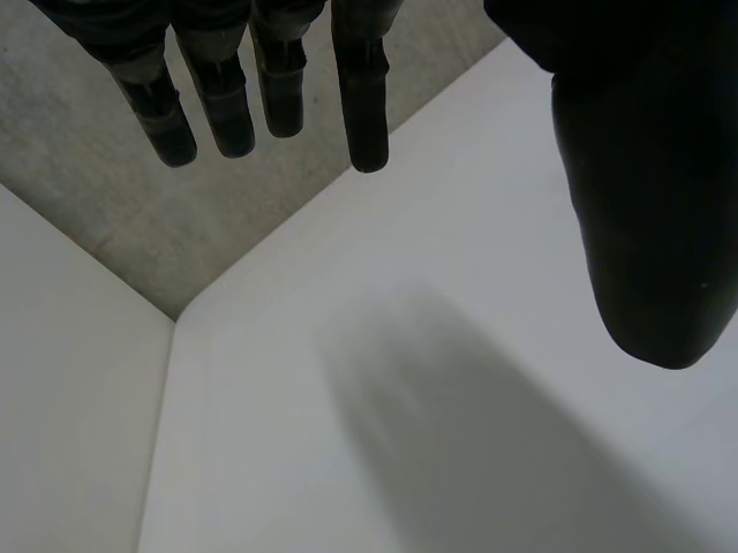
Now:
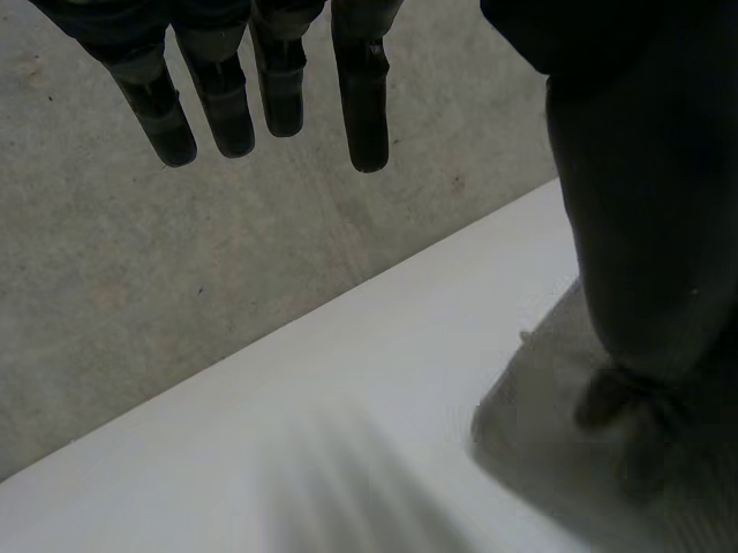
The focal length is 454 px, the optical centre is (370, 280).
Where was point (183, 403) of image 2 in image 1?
[328, 207]
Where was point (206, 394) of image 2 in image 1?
[348, 195]
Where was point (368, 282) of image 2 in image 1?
[480, 63]
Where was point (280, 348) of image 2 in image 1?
[406, 142]
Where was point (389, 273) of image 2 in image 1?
[502, 48]
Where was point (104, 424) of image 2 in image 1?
[258, 243]
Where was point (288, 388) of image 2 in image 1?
[432, 167]
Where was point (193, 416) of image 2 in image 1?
[343, 212]
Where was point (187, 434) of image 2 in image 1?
[346, 225]
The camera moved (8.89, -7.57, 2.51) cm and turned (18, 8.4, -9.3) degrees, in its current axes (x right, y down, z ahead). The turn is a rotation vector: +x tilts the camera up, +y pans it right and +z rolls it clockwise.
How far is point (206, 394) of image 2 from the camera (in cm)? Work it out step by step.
Same point in image 1: (348, 195)
Lens distortion: small
Without the rotation = (348, 195) rotated by (-18, -8.4, 9.3) degrees = (283, 330)
Disparity in x = 283 - 206 = 77 px
Pixels from centre = 283 - 370 = -87 px
Depth = (focal length * move right - pixels from centre * move ahead) / disparity = (454 * 8.89 - (-87) * 2.51) / 77 = (4036.06 - (-218.37)) / 77 = 4254.43 / 77 = 55.3 cm
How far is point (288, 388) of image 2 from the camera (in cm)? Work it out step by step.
Same point in image 1: (432, 167)
Lens distortion: small
Without the rotation = (432, 167) rotated by (-18, -8.4, 9.3) degrees = (369, 318)
Disparity in x = 369 - 288 = 81 px
Pixels from centre = 369 - 370 = -1 px
Depth = (focal length * move right - pixels from centre * move ahead) / disparity = (454 * 8.89 - (-1) * 2.51) / 81 = (4036.06 - (-2.51)) / 81 = 4038.57 / 81 = 49.9 cm
